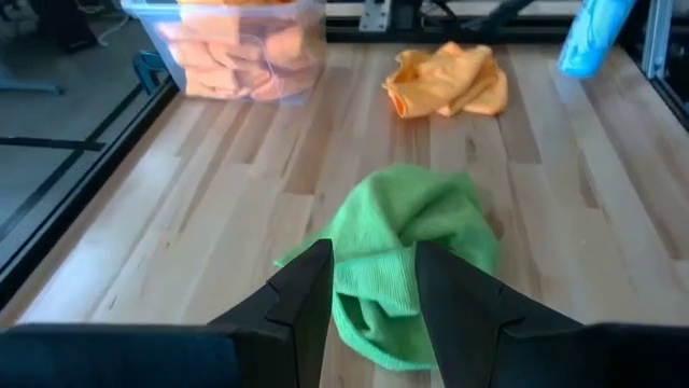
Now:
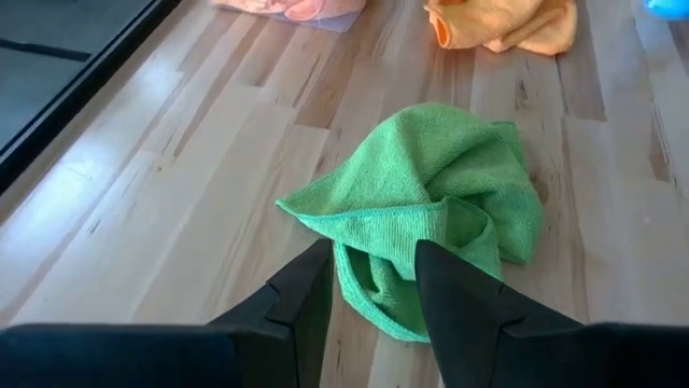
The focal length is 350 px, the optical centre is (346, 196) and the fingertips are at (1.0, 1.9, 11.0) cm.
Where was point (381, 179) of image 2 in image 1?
[362, 233]
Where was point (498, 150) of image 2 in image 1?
[456, 198]
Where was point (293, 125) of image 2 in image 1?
[282, 194]
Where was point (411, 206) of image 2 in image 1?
[388, 252]
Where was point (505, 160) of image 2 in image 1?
[462, 205]
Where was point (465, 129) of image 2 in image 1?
[428, 184]
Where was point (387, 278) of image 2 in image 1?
[375, 317]
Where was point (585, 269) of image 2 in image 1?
[542, 292]
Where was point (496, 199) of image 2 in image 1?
[458, 240]
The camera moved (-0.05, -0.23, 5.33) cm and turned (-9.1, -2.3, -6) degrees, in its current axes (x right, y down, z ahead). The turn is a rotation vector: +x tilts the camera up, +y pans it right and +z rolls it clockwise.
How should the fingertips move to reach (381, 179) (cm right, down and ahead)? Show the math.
In image 1: (362, 233)
Lens distortion: small
Corrected for the turn = (362, 233) rotated by (9.1, 2.3, 6) degrees = (375, 180)
Shift in x = 375 - 381 = -6 px, too small to triangulate
Depth ≈ 26.5 cm
Right of the camera = (x - centre x) * depth / focal length = (381 - 346) * 26.5 / 350 = 2.6 cm
Down from the camera = (y - centre y) * depth / focal length = (179 - 196) * 26.5 / 350 = -1.3 cm
Offset = (right, down, depth) - fingertips = (2.6, -1.3, 26.5) - (1.0, 1.9, 11.0) = (1.6, -3.2, 15.5) cm
Between the fingers? no
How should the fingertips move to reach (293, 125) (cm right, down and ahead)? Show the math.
In image 1: (282, 194)
Lens distortion: small
Corrected for the turn = (282, 194) rotated by (9.1, 2.3, 6) degrees = (299, 132)
Shift in y = 132 - 125 = 7 px, too small to triangulate
Depth ≈ 35.5 cm
Right of the camera = (x - centre x) * depth / focal length = (293 - 346) * 35.5 / 350 = -5.4 cm
Down from the camera = (y - centre y) * depth / focal length = (125 - 196) * 35.5 / 350 = -7.2 cm
Offset = (right, down, depth) - fingertips = (-5.4, -7.2, 35.5) - (1.0, 1.9, 11.0) = (-6.4, -9.1, 24.5) cm
Between the fingers? no
